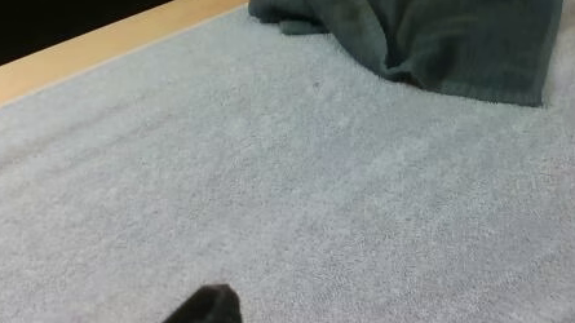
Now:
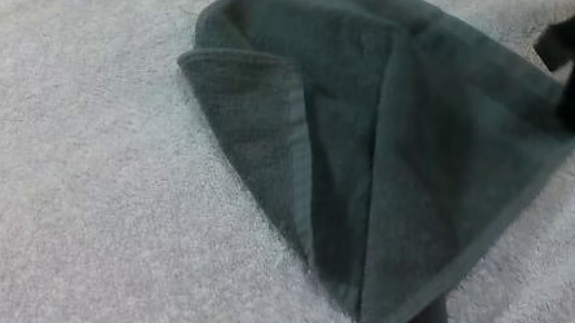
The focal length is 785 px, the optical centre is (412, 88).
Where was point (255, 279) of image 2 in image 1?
out of view
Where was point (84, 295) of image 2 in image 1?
out of view
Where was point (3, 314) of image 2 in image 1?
out of view
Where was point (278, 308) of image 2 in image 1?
out of view
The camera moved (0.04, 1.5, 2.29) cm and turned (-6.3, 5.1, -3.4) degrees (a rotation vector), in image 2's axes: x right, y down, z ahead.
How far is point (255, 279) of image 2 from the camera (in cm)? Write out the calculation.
In image 1: out of view, so can't triangulate
Estimated depth ≈ 41.0 cm
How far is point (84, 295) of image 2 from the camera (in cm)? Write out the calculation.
In image 1: out of view, so can't triangulate
Estimated depth ≈ 39.6 cm
